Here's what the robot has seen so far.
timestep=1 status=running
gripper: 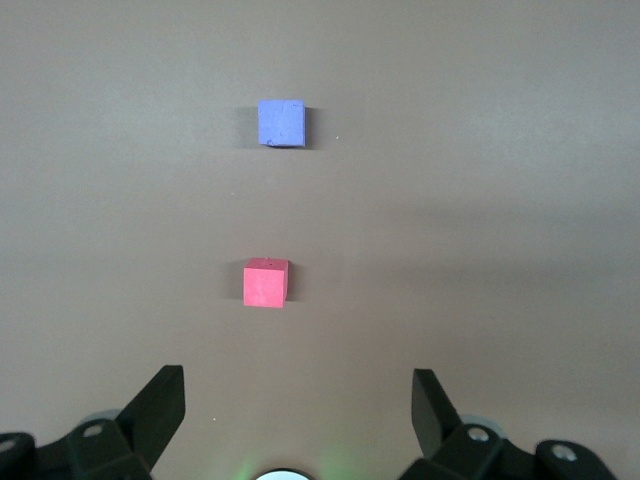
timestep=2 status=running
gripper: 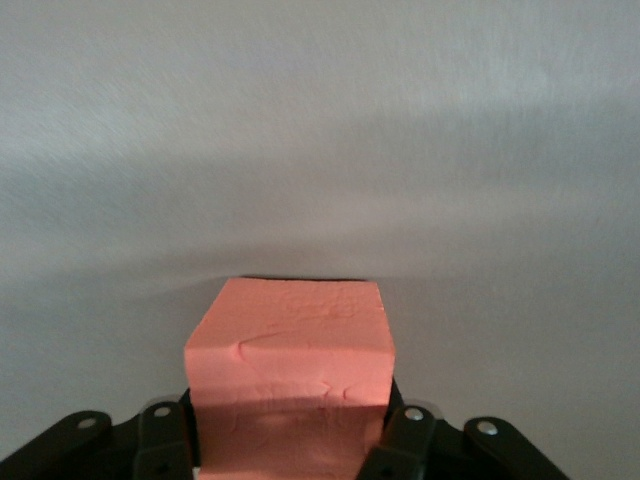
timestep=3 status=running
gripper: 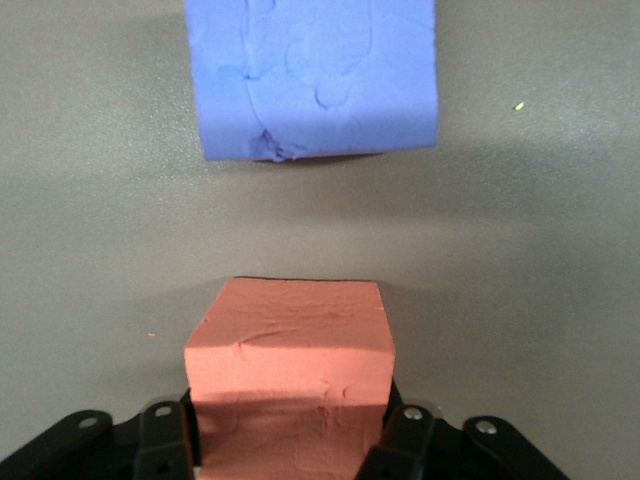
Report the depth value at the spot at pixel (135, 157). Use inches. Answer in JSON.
{"value_in": 6.2}

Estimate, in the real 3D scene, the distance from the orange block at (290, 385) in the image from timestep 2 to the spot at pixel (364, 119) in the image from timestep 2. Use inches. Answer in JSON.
{"value_in": 4.0}

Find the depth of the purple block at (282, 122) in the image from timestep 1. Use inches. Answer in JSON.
{"value_in": 20.7}

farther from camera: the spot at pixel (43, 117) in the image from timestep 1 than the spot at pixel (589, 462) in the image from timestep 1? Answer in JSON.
{"value": true}

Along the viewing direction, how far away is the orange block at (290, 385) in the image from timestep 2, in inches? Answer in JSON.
{"value_in": 4.6}

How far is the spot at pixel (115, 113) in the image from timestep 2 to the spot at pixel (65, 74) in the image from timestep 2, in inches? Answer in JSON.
{"value_in": 0.9}

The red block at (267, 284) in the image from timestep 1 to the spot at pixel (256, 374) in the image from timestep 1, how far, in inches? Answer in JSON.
{"value_in": 7.6}

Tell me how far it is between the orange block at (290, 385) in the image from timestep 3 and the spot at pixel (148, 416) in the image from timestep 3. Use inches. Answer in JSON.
{"value_in": 1.7}

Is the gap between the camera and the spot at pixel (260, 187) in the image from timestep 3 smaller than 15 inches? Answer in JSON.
{"value": true}

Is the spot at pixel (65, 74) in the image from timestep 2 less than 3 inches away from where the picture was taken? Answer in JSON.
{"value": false}

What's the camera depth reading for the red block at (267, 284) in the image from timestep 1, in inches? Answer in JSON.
{"value_in": 22.7}

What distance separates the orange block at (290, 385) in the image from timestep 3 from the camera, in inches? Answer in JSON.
{"value_in": 4.5}

